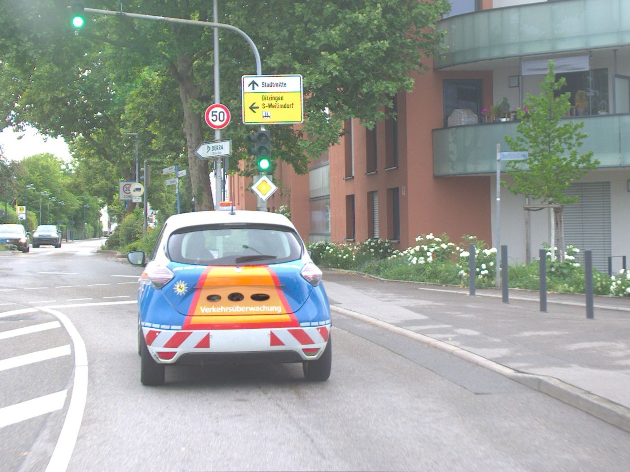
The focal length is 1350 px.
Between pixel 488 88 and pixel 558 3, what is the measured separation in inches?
161

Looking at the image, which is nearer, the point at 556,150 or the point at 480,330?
the point at 480,330

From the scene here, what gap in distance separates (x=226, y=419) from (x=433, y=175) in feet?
87.2

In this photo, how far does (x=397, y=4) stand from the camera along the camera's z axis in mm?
30968

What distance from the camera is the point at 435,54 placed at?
36.4m

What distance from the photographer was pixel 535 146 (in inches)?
1096

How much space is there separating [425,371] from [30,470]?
220 inches

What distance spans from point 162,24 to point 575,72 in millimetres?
10197

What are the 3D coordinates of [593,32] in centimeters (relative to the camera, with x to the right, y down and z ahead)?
(677, -492, 3289)

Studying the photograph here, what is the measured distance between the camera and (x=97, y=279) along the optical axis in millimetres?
30017

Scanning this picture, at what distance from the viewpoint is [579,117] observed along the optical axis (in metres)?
33.0

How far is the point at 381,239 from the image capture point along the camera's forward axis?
1488 inches

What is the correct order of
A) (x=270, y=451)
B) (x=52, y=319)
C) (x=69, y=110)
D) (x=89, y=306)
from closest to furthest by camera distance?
(x=270, y=451) < (x=52, y=319) < (x=89, y=306) < (x=69, y=110)

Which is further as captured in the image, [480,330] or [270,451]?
[480,330]

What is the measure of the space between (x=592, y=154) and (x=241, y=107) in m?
8.47

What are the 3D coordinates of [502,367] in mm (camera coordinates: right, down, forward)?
(1804, 1262, 13023)

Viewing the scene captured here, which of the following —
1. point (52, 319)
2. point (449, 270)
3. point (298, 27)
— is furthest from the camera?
point (298, 27)

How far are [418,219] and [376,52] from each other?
726 centimetres

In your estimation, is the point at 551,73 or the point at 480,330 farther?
the point at 551,73

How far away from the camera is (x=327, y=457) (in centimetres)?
850

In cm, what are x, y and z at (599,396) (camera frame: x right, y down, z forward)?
(217, 122, 1037)

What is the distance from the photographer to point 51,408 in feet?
35.6

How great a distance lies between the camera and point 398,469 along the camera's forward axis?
8.15 m
